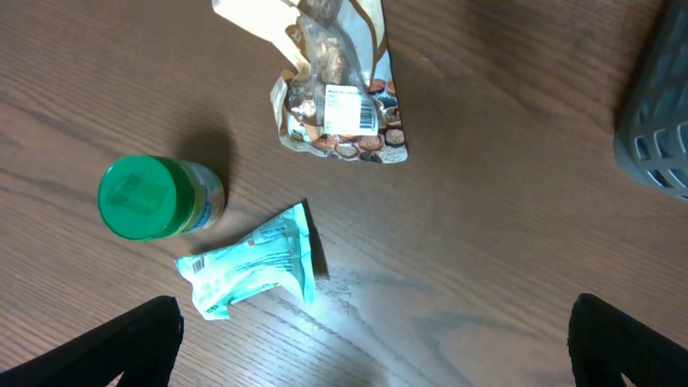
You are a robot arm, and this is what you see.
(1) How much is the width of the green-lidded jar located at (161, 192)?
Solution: 0.061 m
